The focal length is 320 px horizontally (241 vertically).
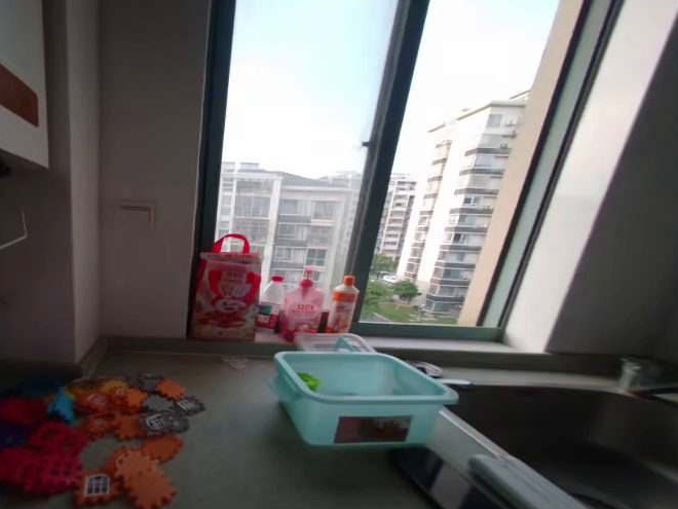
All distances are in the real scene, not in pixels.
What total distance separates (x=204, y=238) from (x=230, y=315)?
0.29 meters

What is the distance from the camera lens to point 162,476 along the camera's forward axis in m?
0.32

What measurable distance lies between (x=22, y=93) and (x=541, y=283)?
4.228 ft

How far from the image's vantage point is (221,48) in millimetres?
743

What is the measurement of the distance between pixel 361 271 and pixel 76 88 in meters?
0.85

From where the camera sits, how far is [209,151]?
0.77 metres

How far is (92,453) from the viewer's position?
0.32 metres

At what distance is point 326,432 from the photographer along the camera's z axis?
1.616ft

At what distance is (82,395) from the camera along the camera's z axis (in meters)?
0.41

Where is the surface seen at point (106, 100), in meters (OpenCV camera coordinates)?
(-0.455, -0.434, 0.565)

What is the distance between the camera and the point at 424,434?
579mm

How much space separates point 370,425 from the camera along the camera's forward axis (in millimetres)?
524

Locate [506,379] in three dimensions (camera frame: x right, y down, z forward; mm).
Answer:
(367, 399, 971)

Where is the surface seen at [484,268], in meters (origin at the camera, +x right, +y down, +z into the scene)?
(0.421, 0.067, 1.311)

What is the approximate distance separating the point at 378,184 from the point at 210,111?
48.5 centimetres

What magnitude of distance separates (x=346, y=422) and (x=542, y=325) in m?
0.80

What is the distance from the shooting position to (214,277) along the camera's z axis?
2.215ft
